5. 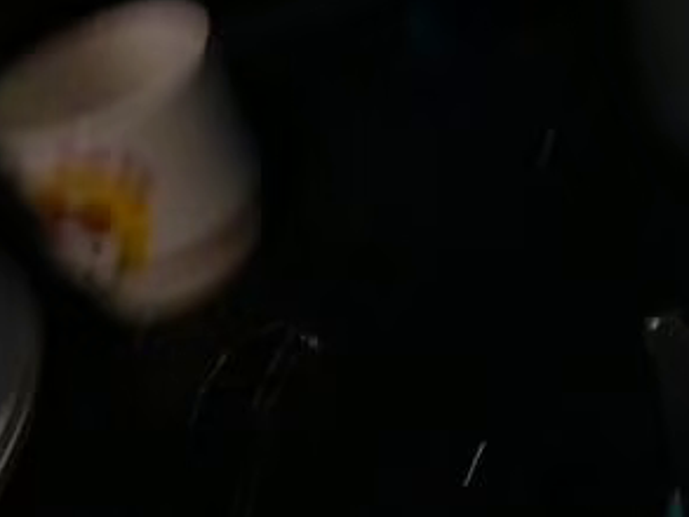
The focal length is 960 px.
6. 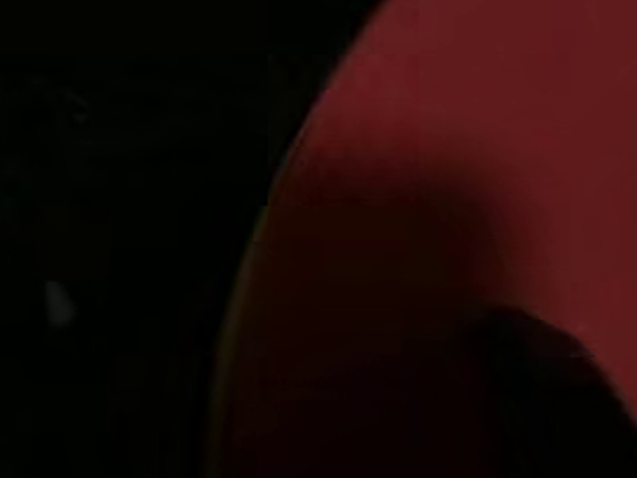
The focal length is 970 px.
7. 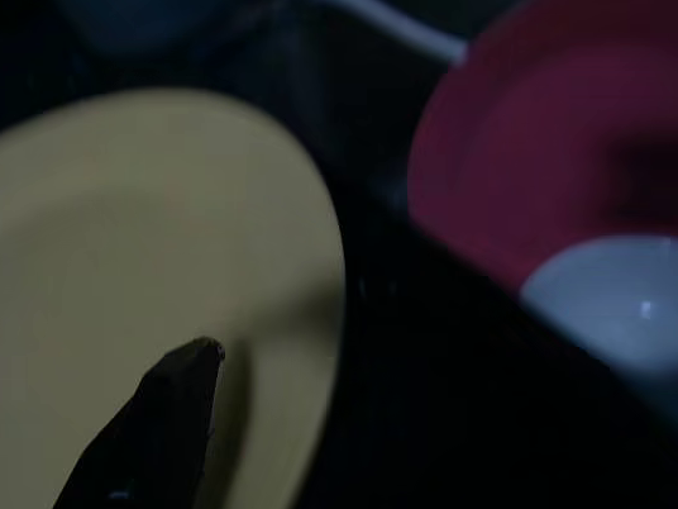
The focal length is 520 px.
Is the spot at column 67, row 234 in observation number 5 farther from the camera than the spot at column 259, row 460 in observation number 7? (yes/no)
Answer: yes
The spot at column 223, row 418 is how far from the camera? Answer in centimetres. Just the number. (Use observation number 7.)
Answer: 10.1
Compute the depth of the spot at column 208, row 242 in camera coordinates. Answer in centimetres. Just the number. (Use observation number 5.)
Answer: 33.5
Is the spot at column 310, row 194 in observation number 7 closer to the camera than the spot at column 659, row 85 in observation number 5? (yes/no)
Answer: yes
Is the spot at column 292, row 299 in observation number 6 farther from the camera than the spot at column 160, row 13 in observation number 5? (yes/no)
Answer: no
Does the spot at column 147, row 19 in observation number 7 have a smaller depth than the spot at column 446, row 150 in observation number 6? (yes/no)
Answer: no
